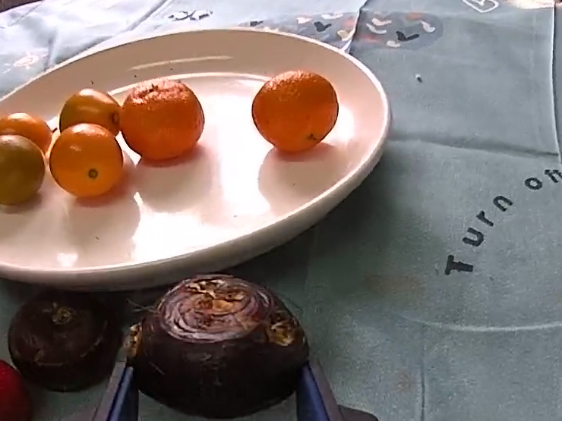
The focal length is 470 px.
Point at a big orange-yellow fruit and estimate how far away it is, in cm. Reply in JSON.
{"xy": [292, 105], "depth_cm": 21.7}
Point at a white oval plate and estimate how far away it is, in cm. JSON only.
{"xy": [216, 208], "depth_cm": 21.7}
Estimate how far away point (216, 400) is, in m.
0.108
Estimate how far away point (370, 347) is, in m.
0.158
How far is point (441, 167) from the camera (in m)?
0.215
